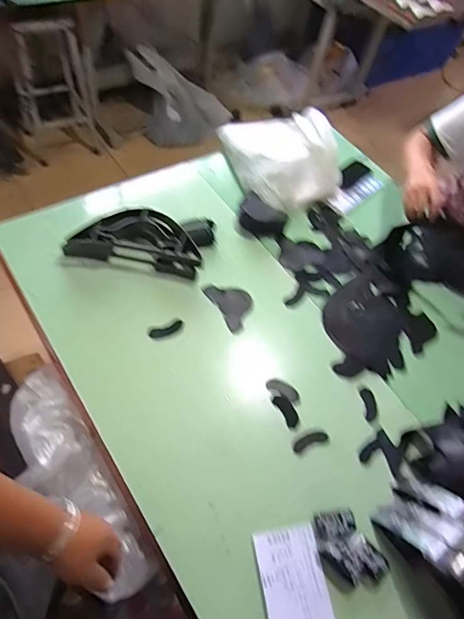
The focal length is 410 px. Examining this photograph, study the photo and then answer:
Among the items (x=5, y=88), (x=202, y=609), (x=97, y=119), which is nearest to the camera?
(x=202, y=609)

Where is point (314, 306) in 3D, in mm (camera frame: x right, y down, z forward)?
(184, -8, 914)

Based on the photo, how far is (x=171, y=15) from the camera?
205.3 cm

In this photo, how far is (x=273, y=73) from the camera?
8.448 ft

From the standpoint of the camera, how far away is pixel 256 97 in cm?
266.0

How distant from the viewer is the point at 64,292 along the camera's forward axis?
2.813ft

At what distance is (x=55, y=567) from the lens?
0.436 metres

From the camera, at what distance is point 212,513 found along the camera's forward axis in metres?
0.698

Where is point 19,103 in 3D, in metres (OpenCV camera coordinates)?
(-0.985, -0.955, 1.902)

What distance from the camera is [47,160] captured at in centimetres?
209.3

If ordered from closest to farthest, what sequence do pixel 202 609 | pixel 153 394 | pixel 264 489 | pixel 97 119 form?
1. pixel 202 609
2. pixel 264 489
3. pixel 153 394
4. pixel 97 119

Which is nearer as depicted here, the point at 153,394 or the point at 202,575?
the point at 202,575

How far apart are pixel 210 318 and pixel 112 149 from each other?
5.621 feet

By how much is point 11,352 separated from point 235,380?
1.082 m

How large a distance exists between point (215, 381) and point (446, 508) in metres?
0.445

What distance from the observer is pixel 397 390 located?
83.1cm

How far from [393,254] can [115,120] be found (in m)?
1.787

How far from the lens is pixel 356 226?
1.076 metres

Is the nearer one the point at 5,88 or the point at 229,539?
the point at 229,539

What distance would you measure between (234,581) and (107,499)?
0.788ft

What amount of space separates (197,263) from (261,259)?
0.169 meters

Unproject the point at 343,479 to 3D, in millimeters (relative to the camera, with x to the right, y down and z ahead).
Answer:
(195, 298, 718)

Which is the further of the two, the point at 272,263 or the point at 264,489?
the point at 272,263
